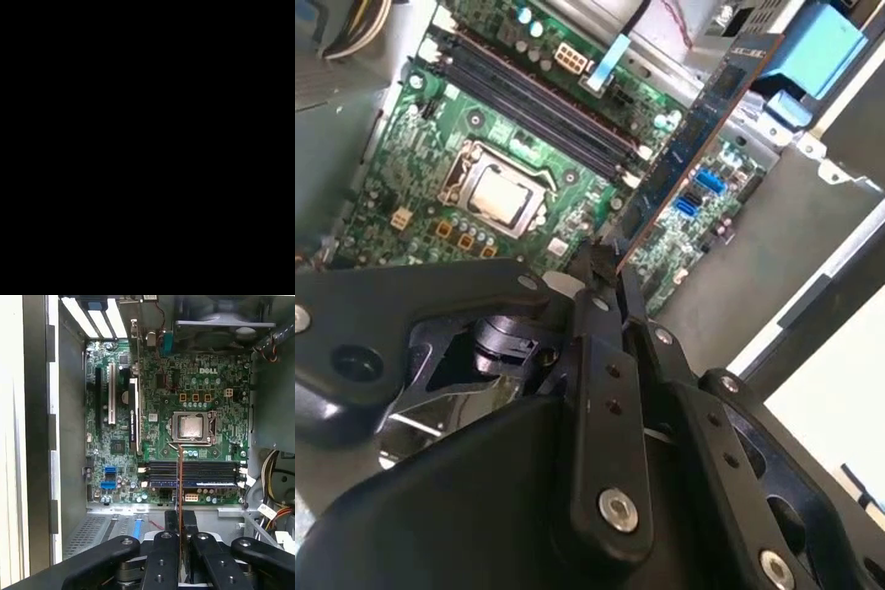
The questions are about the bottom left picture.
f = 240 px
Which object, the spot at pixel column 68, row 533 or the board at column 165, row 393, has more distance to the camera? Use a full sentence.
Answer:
Seen from the camera, of the spot at pixel column 68, row 533 and the board at column 165, row 393 the further one is the board at column 165, row 393.
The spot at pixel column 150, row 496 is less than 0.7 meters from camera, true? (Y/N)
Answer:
Y
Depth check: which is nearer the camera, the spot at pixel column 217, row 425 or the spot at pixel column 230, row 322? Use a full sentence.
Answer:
The nearer to the camera, of the spot at pixel column 217, row 425 and the spot at pixel column 230, row 322, is the spot at pixel column 230, row 322.
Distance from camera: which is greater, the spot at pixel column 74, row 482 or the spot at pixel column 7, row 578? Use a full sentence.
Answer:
Comparing how far the spot at pixel column 74, row 482 and the spot at pixel column 7, row 578 are from the camera, the farther is the spot at pixel column 7, row 578.
